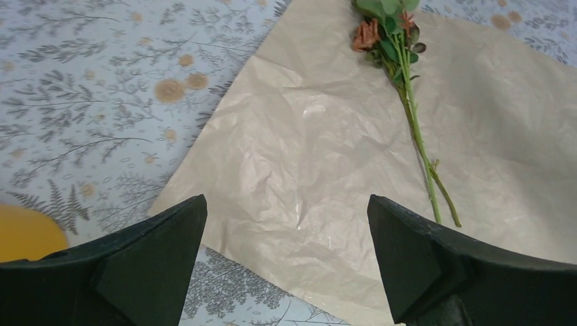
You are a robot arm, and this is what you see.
Must the end effector translate rightward to align with the yellow vase?
A) Yes
B) No
=> B)
I want to know how far the yellow vase is from the camera.
A) 275 mm
B) 411 mm
C) 613 mm
=> A)
